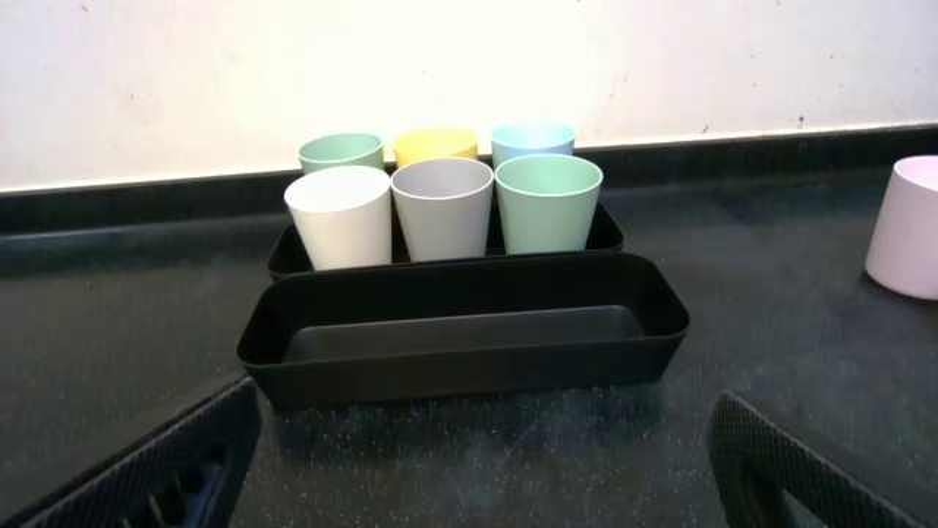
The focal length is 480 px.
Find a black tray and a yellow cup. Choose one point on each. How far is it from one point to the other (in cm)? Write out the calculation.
Black tray: pixel (370, 335), depth ≈ 33.2 cm
Yellow cup: pixel (428, 144), depth ≈ 42.7 cm
Offset in the image plane ≈ 16.1 cm
Depth offset = 42.7 - 33.2 = 9.5 cm
Straight-line distance = √(offset in the image plane² + depth offset²) = √(16.1² + 9.5²) = 18.7 cm
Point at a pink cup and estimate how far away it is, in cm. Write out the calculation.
Pixel: (903, 247)
Edges: (902, 160), (902, 292)
Size in pixels = 292 - 160 = 132 px
True size ≈ 9.5 cm
Depth = focal length × true size / size in pixels = 480 × 9.5 / 132 = 34.5 cm
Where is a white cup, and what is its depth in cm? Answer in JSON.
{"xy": [346, 233], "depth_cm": 32.4}
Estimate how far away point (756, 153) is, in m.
0.482
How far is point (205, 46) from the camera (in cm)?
41.3
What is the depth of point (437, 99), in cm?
44.6
